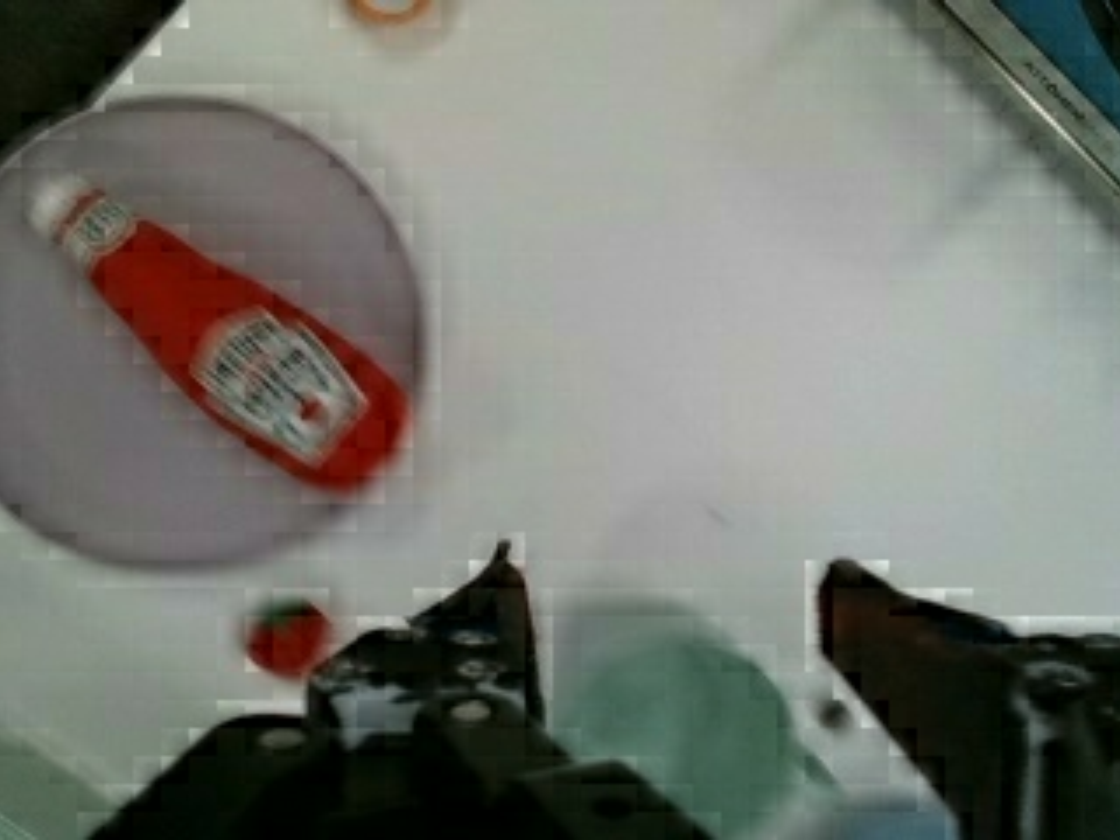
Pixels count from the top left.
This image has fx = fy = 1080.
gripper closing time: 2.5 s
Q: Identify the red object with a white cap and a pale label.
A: a ketchup bottle
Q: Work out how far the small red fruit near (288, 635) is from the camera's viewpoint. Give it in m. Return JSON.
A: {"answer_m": 0.584}
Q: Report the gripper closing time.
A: 2.5 s
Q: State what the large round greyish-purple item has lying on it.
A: A bottle of ketchup is lying on it.
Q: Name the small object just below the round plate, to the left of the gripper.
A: a toy tomato or similar red fruit
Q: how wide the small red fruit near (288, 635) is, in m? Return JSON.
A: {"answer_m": 0.045}
